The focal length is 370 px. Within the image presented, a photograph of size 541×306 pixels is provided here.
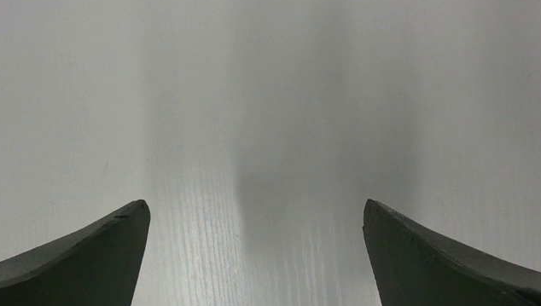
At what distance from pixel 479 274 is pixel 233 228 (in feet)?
0.477

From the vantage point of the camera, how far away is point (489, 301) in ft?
0.225

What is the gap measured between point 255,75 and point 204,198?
75mm

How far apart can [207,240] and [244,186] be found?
0.125 ft

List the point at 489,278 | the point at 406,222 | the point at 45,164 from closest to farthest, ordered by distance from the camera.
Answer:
the point at 489,278
the point at 406,222
the point at 45,164

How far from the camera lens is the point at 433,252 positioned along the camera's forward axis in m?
0.091

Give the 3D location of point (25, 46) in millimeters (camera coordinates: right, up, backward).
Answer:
(-160, 70, -236)

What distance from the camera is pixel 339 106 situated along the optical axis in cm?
19.9

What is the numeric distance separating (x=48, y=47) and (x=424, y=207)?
0.245 metres

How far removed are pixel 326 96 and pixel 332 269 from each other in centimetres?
9.3

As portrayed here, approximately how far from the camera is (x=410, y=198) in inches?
7.50

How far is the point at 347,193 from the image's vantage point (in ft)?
0.642

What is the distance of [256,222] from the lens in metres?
0.203

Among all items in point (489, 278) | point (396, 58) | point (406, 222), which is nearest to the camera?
point (489, 278)

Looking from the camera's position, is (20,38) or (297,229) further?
(20,38)

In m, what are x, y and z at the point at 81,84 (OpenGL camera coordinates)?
(-0.118, 0.043, -0.227)

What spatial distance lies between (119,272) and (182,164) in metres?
0.102

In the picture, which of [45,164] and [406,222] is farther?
[45,164]

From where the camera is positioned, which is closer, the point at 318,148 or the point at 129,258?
the point at 129,258

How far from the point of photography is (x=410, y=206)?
0.190m

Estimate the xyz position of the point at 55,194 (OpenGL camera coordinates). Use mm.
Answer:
(-135, -26, -226)

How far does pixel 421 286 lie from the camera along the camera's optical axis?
0.097 meters

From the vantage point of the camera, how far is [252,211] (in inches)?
8.03
